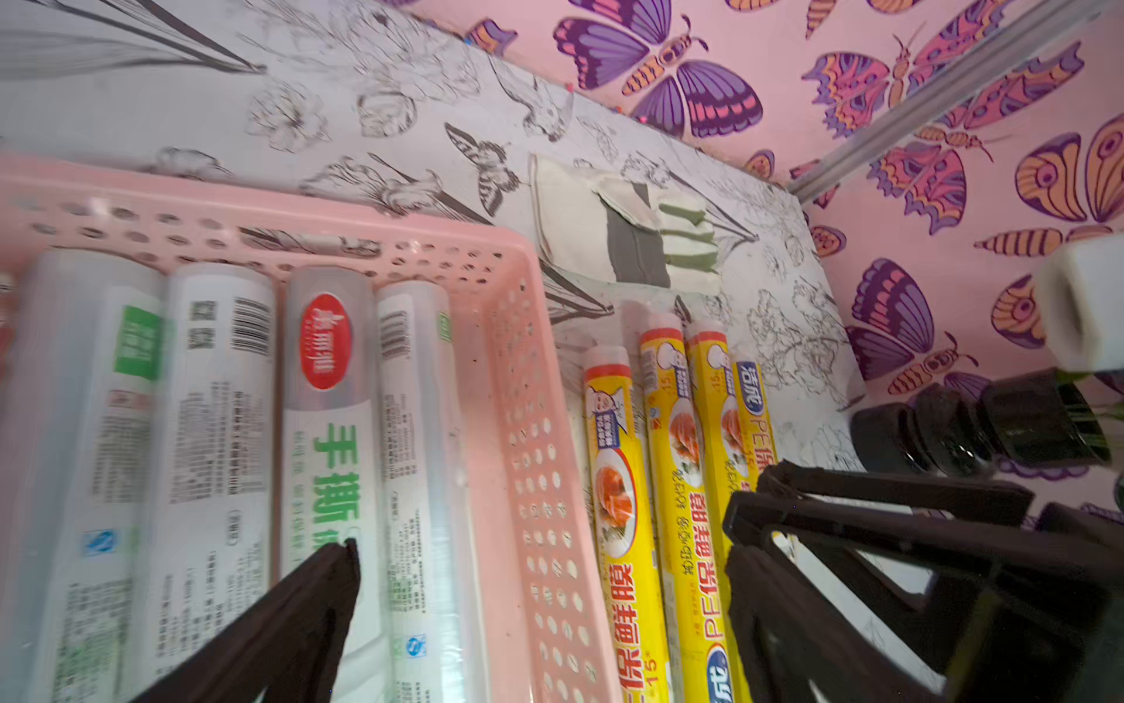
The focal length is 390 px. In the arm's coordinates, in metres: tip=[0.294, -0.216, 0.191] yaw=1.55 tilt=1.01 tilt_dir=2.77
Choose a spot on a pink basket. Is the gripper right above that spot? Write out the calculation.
Pink basket: pixel (161, 221)
Spot straight below the gripper: (420, 559)
Error right in the picture ≈ -0.138 m
Error up in the picture ≈ 0.130 m
Picture right, in the arm's axes = (cos(yaw), sin(yaw)) = (cos(1.55), sin(1.55)) = (0.021, 1.000)
Picture up, in the arm's axes = (-sin(yaw), cos(yaw)) = (-1.000, 0.021)
Move = error right * picture right + error up * picture up = -0.138 * (0.021, 1.000) + 0.130 * (-1.000, 0.021) = (-0.133, -0.135) m
New position = tip + move = (0.294, -0.216) + (-0.133, -0.135) = (0.161, -0.351) m
Distance to move = sqrt((-0.133)^2 + (-0.135)^2) = 0.190 m
Lined up (within 0.02 m)? 0.190 >= 0.02, so no
